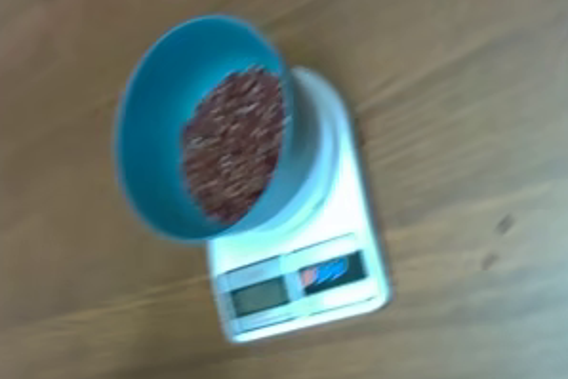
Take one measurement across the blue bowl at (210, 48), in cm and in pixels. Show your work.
Physical size ≈ 16.2 cm
Edges: (182, 25), (229, 233)
Size in pixels = √((229 − 182)² + (233 − 25)²) = 213 px
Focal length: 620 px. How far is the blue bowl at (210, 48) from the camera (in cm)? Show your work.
Distance = focal length × physical size ÷ size in pixels = 620 × 16.2 ÷ 213 = 47.2 cm
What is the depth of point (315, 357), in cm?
52.0
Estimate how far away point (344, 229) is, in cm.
48.8
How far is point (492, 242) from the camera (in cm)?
45.6
